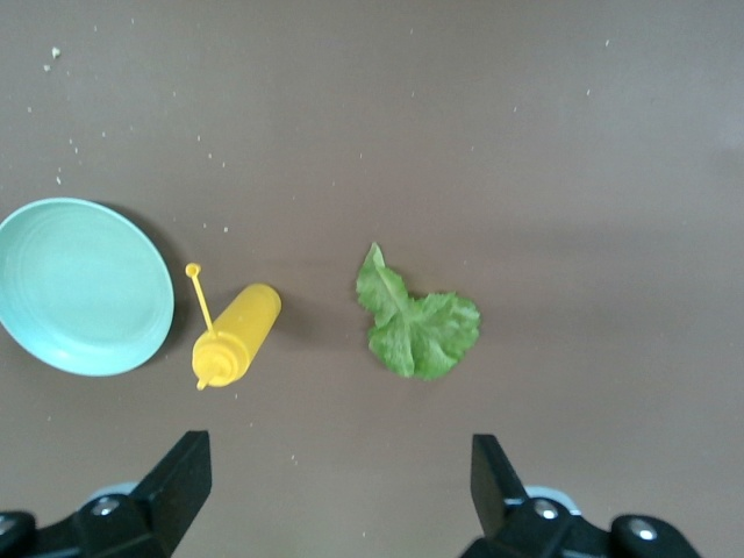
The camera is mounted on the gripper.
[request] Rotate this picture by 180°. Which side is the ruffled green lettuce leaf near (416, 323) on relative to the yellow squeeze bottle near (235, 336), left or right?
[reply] Left
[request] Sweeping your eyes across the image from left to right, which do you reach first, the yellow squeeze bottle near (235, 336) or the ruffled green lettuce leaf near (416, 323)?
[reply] The yellow squeeze bottle
